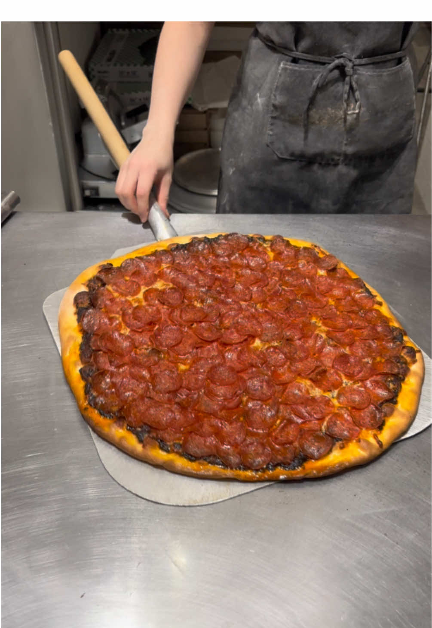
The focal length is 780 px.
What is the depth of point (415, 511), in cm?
108.2
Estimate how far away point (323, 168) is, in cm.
150.9
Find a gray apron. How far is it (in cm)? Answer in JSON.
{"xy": [322, 122], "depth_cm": 145.8}
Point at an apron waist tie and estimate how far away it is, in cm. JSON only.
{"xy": [329, 68], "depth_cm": 139.8}
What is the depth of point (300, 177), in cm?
152.7
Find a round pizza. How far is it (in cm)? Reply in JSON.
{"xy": [237, 358], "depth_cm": 116.3}
